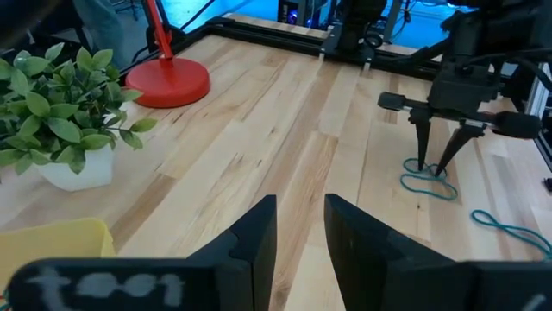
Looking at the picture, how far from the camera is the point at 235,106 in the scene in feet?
1.62

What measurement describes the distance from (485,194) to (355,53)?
0.42 m

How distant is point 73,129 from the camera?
0.25 metres

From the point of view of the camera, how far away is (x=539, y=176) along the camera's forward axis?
41.2cm

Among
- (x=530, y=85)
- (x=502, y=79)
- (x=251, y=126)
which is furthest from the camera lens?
(x=502, y=79)

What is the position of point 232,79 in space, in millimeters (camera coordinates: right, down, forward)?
(-92, -160, 565)

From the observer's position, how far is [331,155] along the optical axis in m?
0.42

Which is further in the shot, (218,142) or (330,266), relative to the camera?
(218,142)

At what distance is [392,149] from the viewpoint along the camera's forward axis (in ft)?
1.43

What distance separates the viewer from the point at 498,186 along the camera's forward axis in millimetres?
392

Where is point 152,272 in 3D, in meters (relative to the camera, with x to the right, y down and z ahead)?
(-0.016, 0.014, 0.035)

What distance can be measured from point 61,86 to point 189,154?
171 millimetres

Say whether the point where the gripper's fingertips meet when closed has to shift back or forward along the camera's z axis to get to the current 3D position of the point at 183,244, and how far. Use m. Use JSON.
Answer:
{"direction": "forward", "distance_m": 0.184}

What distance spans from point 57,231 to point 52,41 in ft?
8.44

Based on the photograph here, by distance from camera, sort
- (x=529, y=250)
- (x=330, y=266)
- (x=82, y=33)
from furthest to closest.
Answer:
1. (x=82, y=33)
2. (x=529, y=250)
3. (x=330, y=266)

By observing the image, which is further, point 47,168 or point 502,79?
point 502,79

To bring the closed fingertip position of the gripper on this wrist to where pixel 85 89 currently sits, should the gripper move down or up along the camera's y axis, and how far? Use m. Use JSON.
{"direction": "up", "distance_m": 0.088}

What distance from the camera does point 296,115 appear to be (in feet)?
1.60

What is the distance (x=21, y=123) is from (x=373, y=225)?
11.71 inches

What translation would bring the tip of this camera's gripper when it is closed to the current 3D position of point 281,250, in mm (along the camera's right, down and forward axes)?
(-6, 79, 187)

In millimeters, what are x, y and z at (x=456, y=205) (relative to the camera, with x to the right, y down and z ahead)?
(232, 61, 359)

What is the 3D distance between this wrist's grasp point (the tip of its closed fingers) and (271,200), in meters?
0.02

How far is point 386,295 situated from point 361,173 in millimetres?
345

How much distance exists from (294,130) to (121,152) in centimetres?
25.7

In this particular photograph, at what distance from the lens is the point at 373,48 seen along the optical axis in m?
0.67

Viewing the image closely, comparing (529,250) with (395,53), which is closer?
(529,250)

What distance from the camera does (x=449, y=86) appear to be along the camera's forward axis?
0.32 metres
